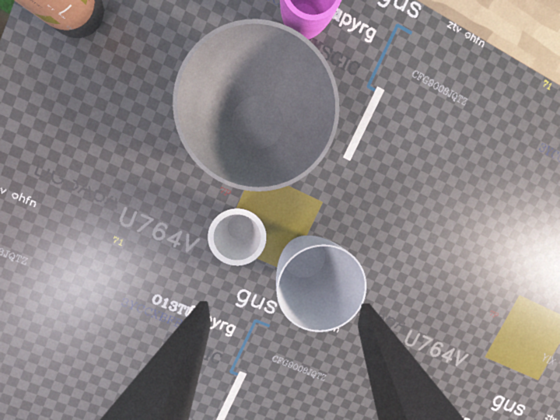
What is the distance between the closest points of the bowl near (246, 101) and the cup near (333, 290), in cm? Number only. 4.6
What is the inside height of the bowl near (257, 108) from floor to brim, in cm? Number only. 6.0
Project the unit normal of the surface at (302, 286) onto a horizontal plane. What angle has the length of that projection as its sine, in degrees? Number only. 78
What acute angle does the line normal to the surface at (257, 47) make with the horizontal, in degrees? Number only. 25
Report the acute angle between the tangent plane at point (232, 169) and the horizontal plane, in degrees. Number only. 61
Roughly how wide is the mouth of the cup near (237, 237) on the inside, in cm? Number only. 3.8
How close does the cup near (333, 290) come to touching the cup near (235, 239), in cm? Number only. 1.6
